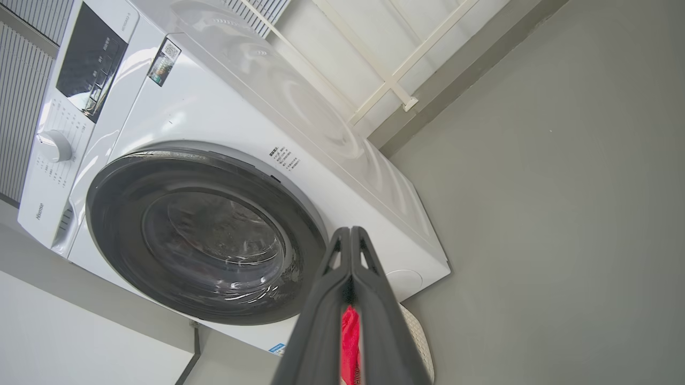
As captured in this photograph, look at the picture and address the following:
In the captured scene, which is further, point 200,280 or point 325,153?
point 200,280

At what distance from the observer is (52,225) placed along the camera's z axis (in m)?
0.553

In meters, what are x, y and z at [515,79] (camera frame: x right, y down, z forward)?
(0.613, -0.476, 0.904)

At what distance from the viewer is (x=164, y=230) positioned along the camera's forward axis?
1.903 ft

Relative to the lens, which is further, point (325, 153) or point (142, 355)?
point (142, 355)

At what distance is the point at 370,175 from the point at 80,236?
65.8cm

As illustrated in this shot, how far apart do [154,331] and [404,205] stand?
1.831 metres

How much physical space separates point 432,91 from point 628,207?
93.6 centimetres

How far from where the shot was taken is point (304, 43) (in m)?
1.184

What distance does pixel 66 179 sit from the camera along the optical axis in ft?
1.572

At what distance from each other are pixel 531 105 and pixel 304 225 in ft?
2.553

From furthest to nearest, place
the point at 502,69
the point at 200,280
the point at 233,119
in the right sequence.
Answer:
the point at 502,69 → the point at 200,280 → the point at 233,119

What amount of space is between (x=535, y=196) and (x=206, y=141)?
0.687 m

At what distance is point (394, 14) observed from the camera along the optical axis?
1.112 meters

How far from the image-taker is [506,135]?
776mm

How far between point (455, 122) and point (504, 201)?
524 millimetres

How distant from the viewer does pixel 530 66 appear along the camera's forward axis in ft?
2.874

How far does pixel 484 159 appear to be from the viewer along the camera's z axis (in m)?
0.794

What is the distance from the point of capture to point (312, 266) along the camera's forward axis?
0.536 metres

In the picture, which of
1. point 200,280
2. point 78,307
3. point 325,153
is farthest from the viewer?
point 78,307

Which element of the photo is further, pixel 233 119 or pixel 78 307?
pixel 78 307

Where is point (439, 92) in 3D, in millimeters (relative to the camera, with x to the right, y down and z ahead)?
(427, -532, 1136)

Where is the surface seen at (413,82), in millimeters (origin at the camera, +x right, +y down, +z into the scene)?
(362, -662, 1306)
